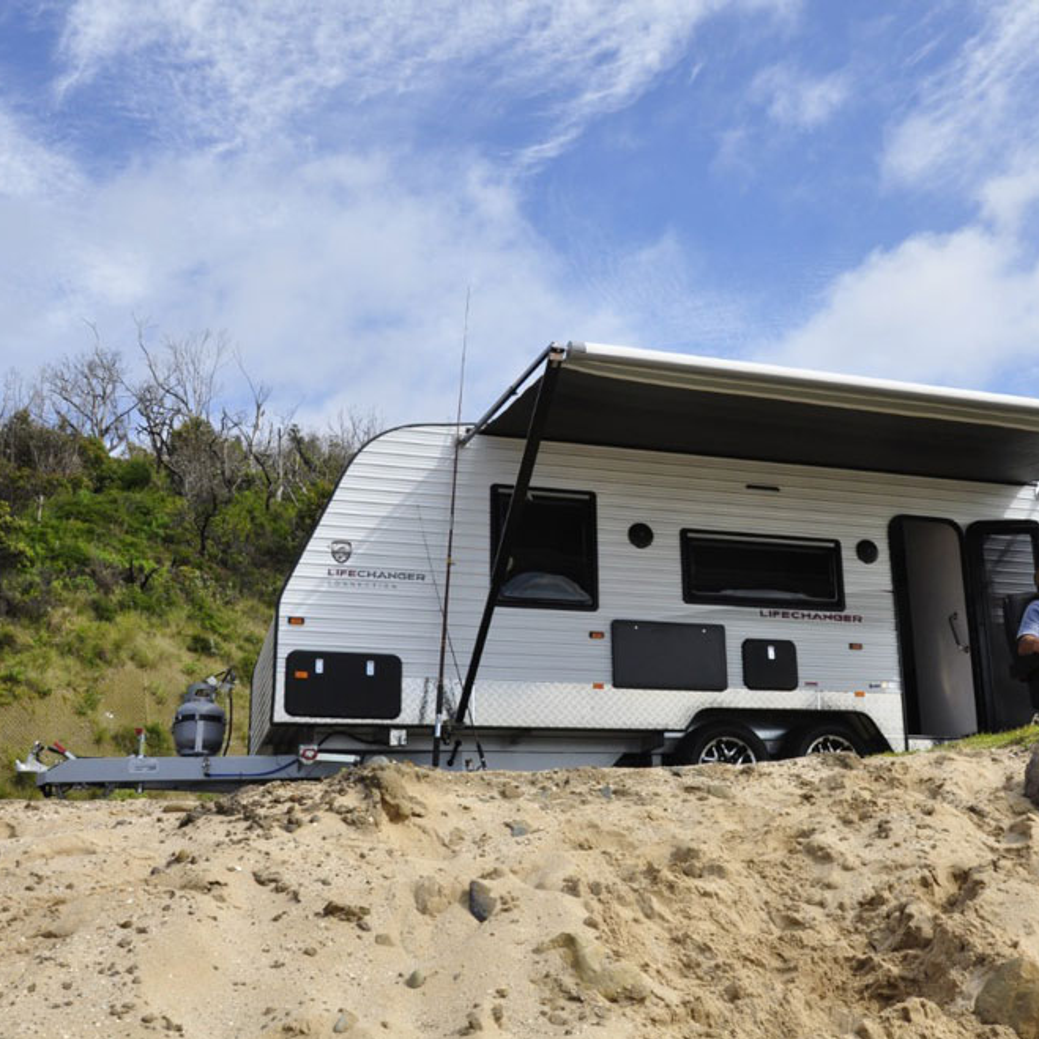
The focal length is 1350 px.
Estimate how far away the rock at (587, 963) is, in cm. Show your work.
Opposite edges: (545, 941), (646, 999)
Actual size ≈ 31.0 cm
Size in the image = √((646 − 545)² + (999 − 941)²) = 116 px
Distance = focal length × actual size ÷ size in the image = 1350 × 31.0 ÷ 116 = 360.8 cm
